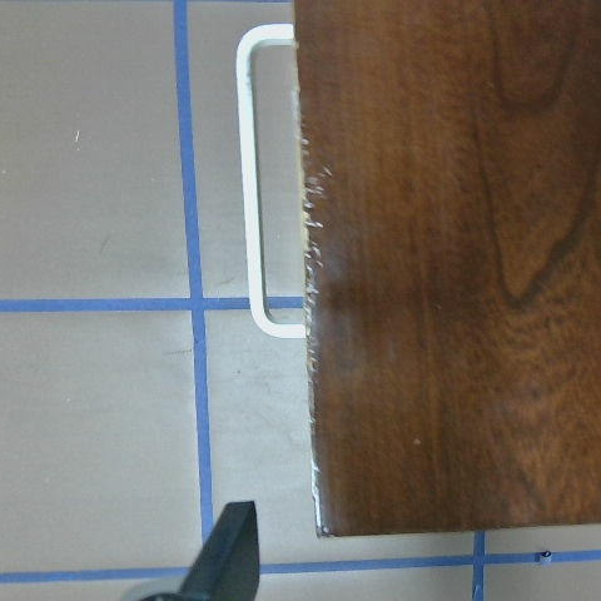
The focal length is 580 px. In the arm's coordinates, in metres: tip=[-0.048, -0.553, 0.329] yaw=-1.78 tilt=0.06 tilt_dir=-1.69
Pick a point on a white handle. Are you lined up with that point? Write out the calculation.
White handle: at (251, 183)
Spot straight below the gripper: (397, 395)
Error right in the image ≈ -0.100 m
Error up in the image ≈ 0.122 m
Image right, in the arm's axes = (cos(yaw), sin(yaw)) = (cos(-1.78), sin(-1.78)) = (-0.208, -0.978)
Image up, in the arm's axes = (-sin(yaw), cos(yaw)) = (0.978, -0.208)
Move = error right × image right + error up × image up = -0.100 × (-0.208, -0.978) + 0.122 × (0.978, -0.208) = (0.140, 0.072) m
Target = tip + move = (-0.048, -0.553) + (0.140, 0.072) = (0.092, -0.481) m
Length of the move = √(0.140² + 0.072²) = 0.157 m
Lined up (within 0.02 m)? 0.157 ≥ 0.02, so no
